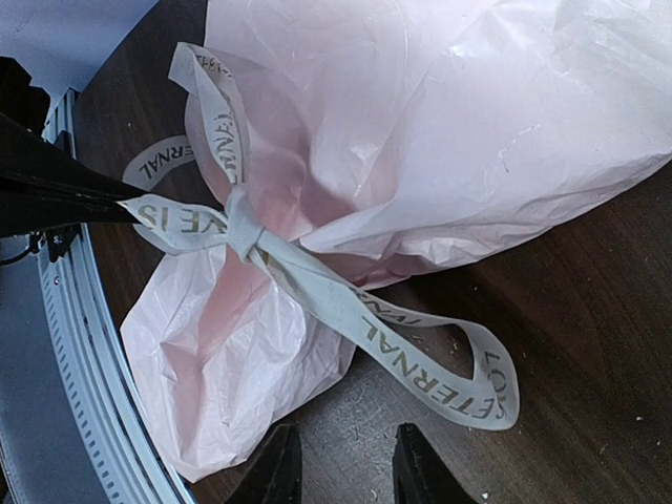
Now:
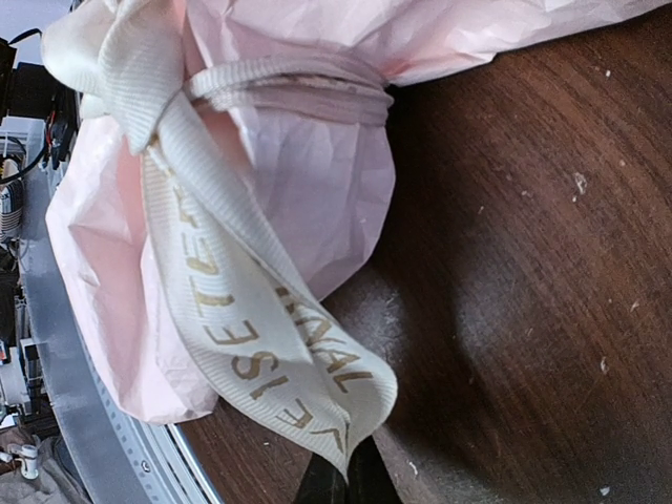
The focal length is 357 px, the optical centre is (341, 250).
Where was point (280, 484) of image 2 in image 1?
out of view
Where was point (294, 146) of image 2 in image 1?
[324, 338]
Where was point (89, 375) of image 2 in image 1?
[81, 450]
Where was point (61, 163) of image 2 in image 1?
[58, 258]
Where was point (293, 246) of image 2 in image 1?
[319, 379]
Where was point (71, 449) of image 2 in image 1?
out of view
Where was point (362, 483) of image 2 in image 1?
on the gripper
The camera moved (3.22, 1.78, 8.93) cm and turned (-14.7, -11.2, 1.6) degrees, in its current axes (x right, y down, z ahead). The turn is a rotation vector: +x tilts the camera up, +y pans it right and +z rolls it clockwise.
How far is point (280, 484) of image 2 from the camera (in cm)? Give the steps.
Same point in image 1: out of view, so can't triangulate
Depth ≈ 13.3 cm
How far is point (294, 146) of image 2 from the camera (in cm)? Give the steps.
Same point in image 1: (324, 338)
Lens distortion: small
With the camera's turn undone = (324, 338) rotated by (14.7, 11.2, -1.6) degrees = (395, 244)
Disparity in x = 395 - 294 = 101 px
Pixels from centre = 395 - 341 = 54 px
Depth = (focal length · move right - pixels from centre · move ahead) / disparity = (357 · 3.22 - 54 · 8.93) / 101 = (1149.54 - 482.22) / 101 = 667.32 / 101 = 6.6 cm
